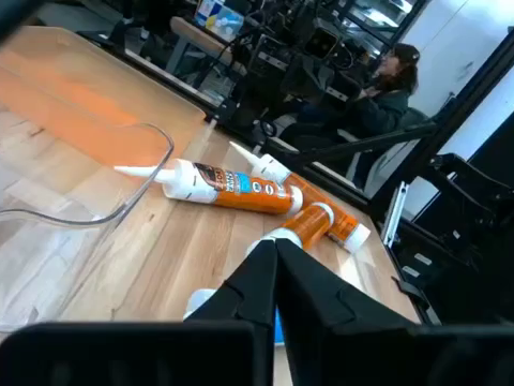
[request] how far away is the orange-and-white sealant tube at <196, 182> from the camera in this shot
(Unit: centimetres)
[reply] 42.5 cm
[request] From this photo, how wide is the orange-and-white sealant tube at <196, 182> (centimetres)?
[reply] 4.8 cm
